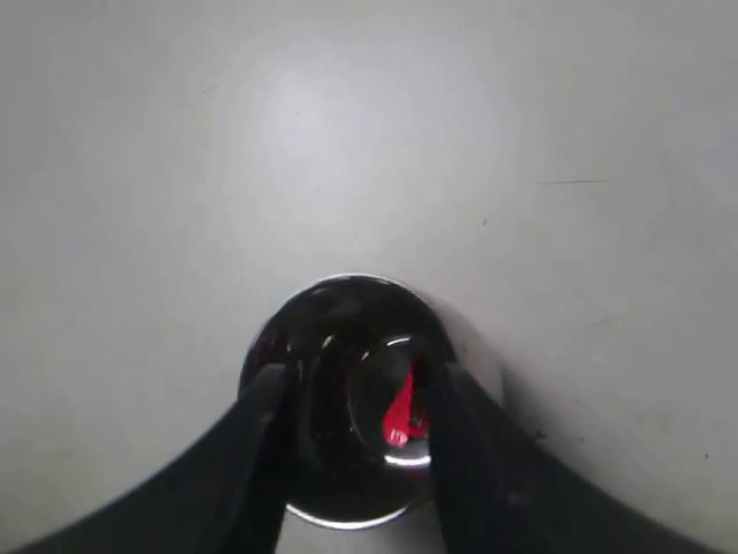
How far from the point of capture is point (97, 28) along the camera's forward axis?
0.36 m

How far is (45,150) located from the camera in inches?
13.59

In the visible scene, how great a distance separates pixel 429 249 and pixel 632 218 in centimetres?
7.9

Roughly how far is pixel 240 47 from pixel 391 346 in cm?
19.9

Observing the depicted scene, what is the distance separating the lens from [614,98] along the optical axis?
0.23 meters

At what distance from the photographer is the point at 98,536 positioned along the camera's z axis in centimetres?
6.1

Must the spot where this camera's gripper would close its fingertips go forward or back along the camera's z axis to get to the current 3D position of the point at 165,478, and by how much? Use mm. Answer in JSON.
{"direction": "back", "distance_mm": 45}

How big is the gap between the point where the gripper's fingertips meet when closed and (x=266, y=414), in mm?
33

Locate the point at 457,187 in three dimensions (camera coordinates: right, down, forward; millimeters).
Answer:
(39, -28, 246)

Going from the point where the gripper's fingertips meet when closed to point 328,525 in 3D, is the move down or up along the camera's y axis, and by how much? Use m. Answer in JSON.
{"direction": "down", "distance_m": 0.037}

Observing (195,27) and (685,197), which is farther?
(195,27)

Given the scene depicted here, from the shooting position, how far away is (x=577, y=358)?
211mm

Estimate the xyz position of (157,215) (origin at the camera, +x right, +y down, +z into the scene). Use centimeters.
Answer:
(-11.0, -2.0, 30.0)

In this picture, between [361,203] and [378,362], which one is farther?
[361,203]

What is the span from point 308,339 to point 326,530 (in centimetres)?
9.0

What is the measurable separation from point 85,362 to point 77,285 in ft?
0.14

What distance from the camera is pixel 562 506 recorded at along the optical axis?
0.07 meters

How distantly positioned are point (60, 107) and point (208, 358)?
7.83 inches

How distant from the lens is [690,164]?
217 millimetres

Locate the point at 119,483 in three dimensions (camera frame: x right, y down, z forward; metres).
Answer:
(-0.113, 0.105, 0.262)

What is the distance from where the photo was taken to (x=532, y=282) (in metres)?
0.22

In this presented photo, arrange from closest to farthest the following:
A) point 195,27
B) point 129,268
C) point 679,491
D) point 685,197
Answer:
point 679,491 < point 685,197 < point 129,268 < point 195,27

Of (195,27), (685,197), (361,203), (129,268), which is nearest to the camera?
(685,197)

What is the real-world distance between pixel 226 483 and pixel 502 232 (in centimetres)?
18.0

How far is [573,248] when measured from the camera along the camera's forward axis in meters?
0.22

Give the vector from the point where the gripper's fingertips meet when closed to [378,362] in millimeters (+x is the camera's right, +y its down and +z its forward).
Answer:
(5, 8, 85)

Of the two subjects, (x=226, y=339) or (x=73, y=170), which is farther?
(x=73, y=170)
